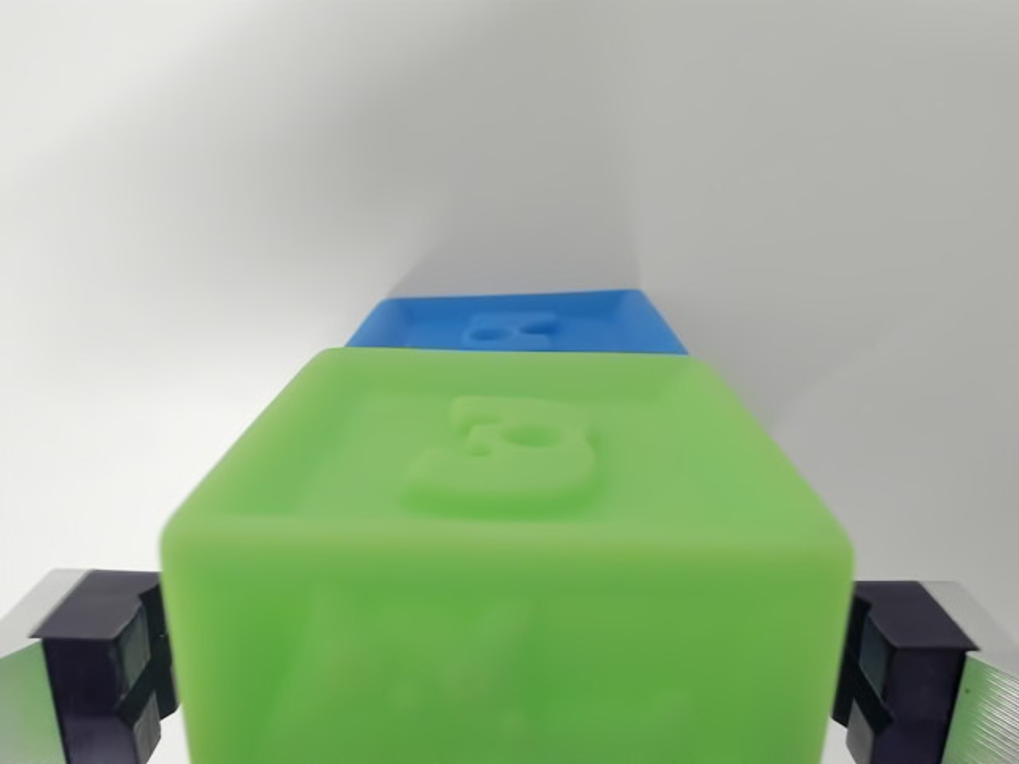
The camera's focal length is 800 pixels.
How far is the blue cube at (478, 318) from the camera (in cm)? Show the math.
Physical size: about 5.2 cm
Edges: (369, 317), (665, 322)
Size in the image = sqrt((665 - 369)^2 + (322 - 317)^2) = 296 px
Distance = focal length * physical size / size in the image = 800 * 5.2 / 296 = 14.1 cm
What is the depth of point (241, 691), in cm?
6.7
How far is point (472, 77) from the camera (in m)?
0.152
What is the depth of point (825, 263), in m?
0.162
